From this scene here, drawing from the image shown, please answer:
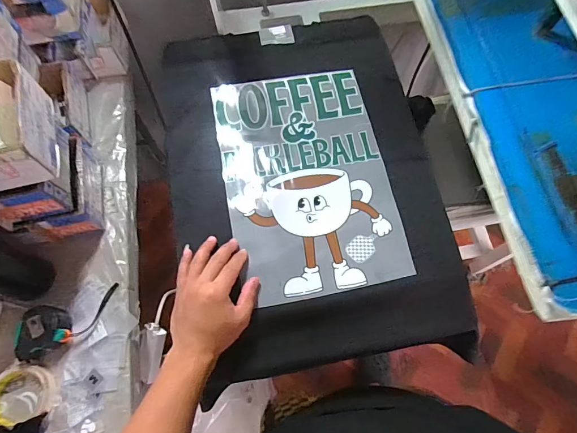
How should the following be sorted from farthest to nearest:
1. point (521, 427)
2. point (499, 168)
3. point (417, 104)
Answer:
point (521, 427), point (417, 104), point (499, 168)

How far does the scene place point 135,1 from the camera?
2.810 feet

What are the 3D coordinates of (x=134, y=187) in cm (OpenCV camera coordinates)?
(-30.5, -5.7, 74.3)

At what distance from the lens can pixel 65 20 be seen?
0.72 meters

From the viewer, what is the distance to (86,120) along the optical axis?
0.75 m

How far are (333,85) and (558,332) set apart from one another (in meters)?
1.31

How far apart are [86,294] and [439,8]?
0.72 m

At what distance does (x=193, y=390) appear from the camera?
0.40m

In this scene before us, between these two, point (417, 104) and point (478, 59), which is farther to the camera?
point (417, 104)

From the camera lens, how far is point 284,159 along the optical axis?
1.892 ft

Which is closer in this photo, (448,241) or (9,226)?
(448,241)

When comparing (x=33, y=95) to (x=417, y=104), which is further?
(x=417, y=104)

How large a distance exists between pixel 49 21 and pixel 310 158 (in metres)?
0.58

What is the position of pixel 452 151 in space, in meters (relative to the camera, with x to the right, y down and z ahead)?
(0.305, -0.119, 0.659)

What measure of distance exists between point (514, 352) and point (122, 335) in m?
1.31

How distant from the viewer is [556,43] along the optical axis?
0.48 metres

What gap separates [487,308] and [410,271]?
0.99 m

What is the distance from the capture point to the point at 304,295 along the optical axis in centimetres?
49.2

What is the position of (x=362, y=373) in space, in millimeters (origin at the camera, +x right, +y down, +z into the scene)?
(252, 530, 1176)

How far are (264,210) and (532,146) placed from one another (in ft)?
1.18

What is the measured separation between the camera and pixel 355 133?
1.934 ft

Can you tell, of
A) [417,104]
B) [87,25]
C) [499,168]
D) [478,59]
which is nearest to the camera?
[499,168]

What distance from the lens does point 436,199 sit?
0.54 meters
